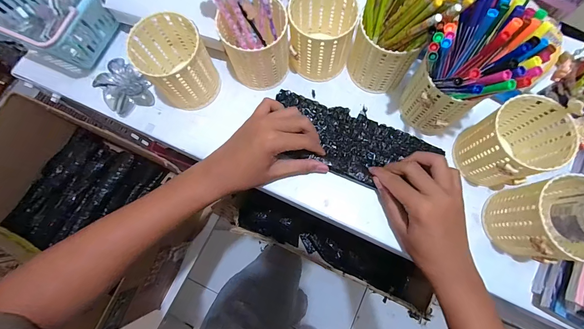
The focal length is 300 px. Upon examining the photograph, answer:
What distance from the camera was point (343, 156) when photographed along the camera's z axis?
40.5 centimetres

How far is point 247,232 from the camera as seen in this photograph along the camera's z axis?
0.629 meters

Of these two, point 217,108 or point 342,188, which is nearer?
point 217,108

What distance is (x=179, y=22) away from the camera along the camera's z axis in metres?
0.376

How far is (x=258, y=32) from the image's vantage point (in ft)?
1.251

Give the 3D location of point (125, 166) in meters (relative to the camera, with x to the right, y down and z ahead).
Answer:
(-0.393, 0.005, 0.716)

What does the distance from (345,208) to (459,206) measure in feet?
1.482

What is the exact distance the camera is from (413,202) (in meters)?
0.329

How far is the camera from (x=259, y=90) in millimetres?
437

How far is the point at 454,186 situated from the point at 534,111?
125 millimetres

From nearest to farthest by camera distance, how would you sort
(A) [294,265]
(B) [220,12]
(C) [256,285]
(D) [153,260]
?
1. (B) [220,12]
2. (D) [153,260]
3. (C) [256,285]
4. (A) [294,265]

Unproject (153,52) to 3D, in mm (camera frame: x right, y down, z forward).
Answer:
(-182, -148, 396)

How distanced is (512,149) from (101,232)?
52.1 cm

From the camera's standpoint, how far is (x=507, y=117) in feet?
1.198

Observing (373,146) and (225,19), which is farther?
(373,146)

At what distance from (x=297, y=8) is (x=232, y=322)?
23.05 inches

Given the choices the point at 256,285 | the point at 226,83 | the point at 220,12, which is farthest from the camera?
the point at 256,285

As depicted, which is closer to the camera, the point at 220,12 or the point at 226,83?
the point at 220,12

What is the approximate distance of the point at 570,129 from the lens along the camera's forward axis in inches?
12.21

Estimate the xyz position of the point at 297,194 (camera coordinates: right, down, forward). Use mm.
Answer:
(15, 77, 783)

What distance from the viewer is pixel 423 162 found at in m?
0.350

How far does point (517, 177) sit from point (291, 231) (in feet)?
1.785

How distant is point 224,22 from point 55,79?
294 millimetres
